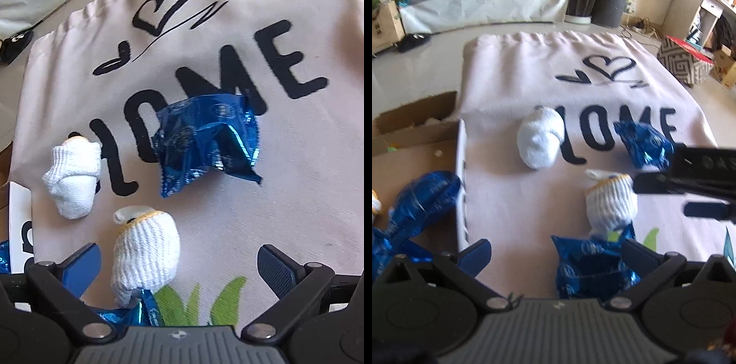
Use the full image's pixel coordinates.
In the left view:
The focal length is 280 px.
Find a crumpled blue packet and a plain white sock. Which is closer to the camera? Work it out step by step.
Crumpled blue packet: pixel (206, 140), depth ~ 18.2 cm
Plain white sock: pixel (74, 173), depth ~ 25.1 cm
Comparison: 18.2 < 25.1
Closer to the camera: crumpled blue packet
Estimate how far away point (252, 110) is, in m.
0.24
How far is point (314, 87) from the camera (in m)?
0.22
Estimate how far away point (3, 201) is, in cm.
32.9
